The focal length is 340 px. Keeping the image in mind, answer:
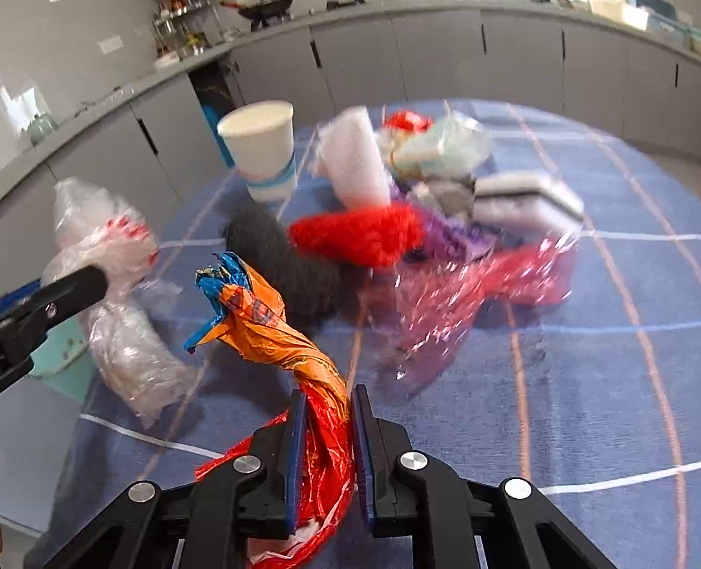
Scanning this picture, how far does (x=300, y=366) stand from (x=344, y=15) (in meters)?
1.737

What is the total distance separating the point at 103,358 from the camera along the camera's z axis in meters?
0.136

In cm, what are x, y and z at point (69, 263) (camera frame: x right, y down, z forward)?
(-13.8, -1.4, 12.8)

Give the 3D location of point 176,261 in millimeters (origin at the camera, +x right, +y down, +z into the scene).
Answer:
(-158, -24, 288)

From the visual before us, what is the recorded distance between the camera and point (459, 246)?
19.2 cm

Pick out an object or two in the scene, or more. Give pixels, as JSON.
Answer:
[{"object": "black mesh roll", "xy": [284, 270]}, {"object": "white foam net", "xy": [356, 164]}]

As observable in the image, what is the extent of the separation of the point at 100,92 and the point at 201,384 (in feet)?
6.129

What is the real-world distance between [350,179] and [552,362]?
0.165 metres

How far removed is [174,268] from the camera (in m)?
0.280

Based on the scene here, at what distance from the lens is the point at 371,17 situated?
126.9cm

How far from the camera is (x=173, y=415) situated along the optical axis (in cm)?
17.2

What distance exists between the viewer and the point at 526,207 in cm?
17.7

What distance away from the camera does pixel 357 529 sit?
0.393 ft

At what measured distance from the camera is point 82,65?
1.044m

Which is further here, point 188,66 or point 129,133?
point 188,66

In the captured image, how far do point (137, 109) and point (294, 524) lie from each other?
1269 millimetres

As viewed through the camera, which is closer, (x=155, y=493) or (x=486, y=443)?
(x=155, y=493)

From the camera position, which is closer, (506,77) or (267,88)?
(506,77)
